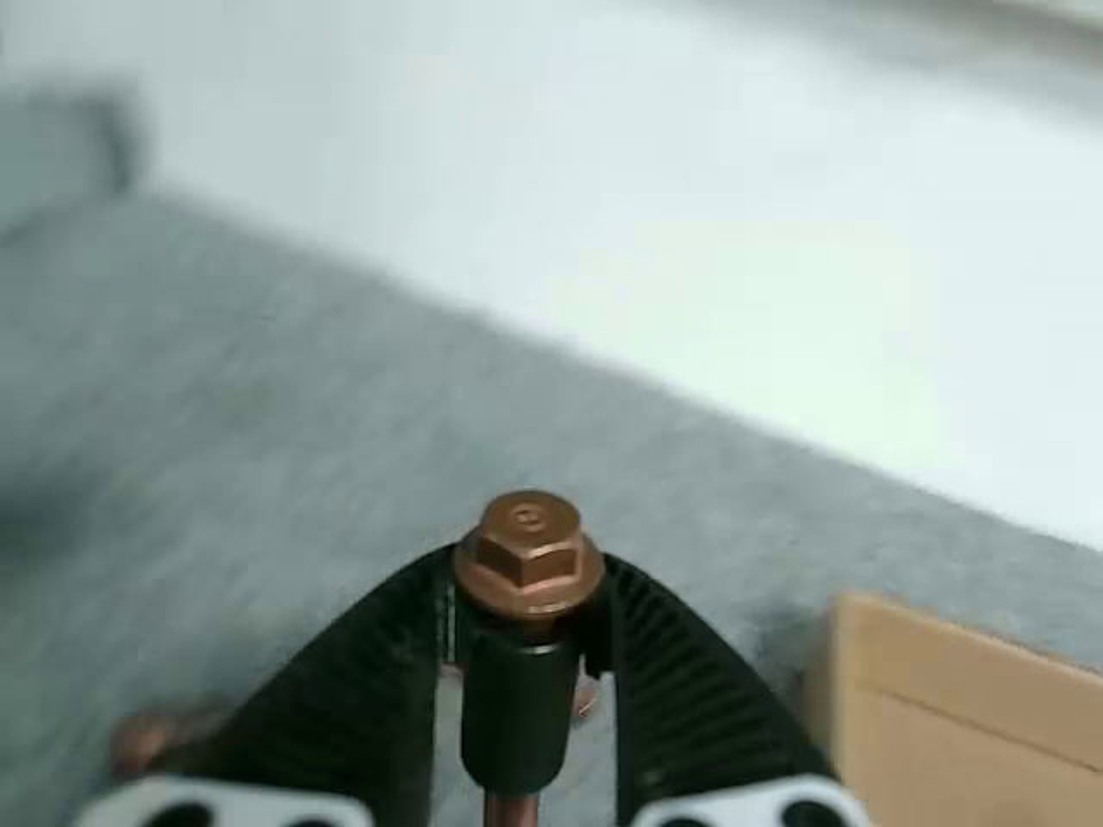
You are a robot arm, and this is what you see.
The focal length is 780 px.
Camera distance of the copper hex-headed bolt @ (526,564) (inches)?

Approximately 4.3 inches.

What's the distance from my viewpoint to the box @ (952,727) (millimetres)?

Approximately 294 millimetres.

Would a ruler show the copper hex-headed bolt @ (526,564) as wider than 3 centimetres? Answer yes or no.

No.

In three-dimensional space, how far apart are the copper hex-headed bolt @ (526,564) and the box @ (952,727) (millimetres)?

Approximately 258 millimetres.

